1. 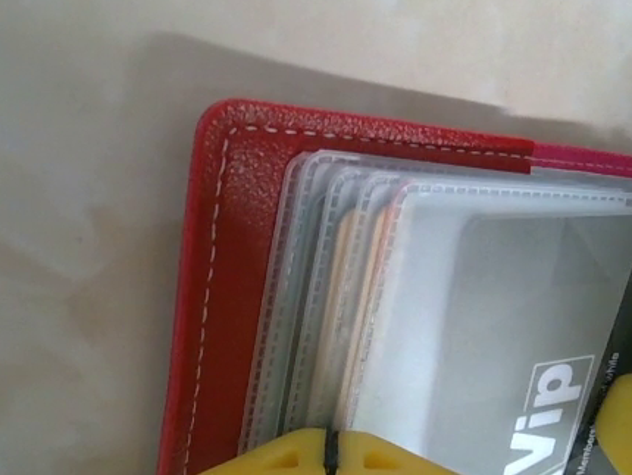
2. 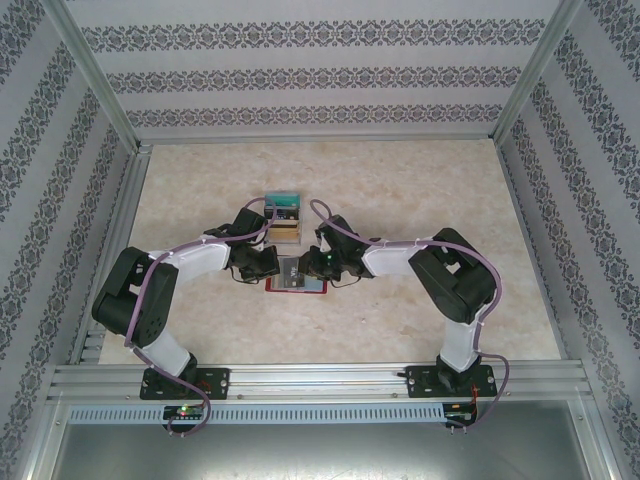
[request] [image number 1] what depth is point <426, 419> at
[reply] 9.7 cm
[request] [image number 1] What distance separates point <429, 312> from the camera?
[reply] 8.9 cm
